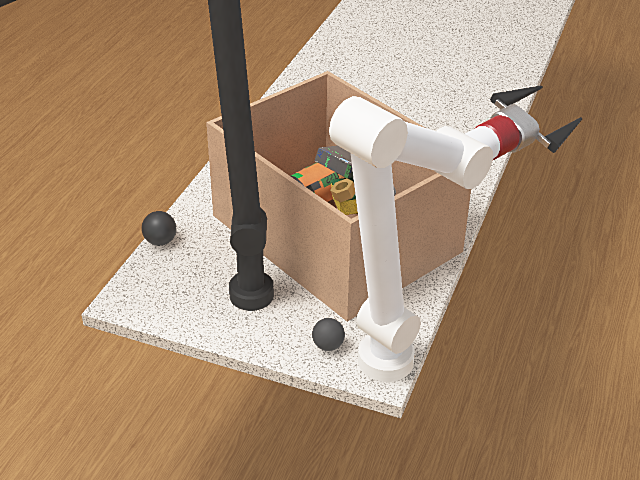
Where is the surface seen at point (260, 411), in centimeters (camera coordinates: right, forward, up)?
(-14.4, 242.5, -41.5)

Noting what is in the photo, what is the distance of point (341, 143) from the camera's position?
134.2cm

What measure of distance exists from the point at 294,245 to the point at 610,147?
6.108 ft

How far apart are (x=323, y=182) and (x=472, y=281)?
95.4cm

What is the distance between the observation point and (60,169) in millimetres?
3202

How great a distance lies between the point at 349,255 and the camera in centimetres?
167.5

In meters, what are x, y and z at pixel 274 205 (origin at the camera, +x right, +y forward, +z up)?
(-0.082, 1.798, 0.062)

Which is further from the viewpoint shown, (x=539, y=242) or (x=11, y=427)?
(x=539, y=242)

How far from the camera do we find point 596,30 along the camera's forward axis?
3.981m

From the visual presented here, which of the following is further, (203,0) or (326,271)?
(203,0)

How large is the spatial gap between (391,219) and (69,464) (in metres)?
1.220

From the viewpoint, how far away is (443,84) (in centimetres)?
241.4

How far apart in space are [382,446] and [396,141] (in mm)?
1186

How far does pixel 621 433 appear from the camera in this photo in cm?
238.3

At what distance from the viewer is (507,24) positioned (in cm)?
266.1

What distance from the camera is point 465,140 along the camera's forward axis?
4.941 feet

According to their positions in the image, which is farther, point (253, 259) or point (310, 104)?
point (310, 104)

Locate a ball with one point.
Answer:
(328,334)
